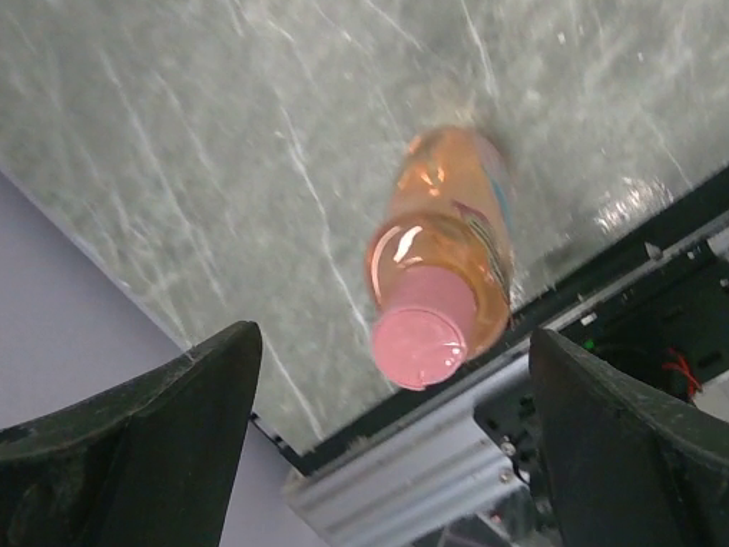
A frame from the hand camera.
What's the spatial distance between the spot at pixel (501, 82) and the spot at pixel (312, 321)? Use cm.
Roughly 21.4 cm.
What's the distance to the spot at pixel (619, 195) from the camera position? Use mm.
Roughly 330 mm.
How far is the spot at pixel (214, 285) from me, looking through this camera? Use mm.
Roughly 431 mm.
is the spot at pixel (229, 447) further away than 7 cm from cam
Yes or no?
Yes.
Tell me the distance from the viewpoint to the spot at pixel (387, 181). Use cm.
Roughly 36.4 cm.
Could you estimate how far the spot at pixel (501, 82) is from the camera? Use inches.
Roughly 12.7 in.
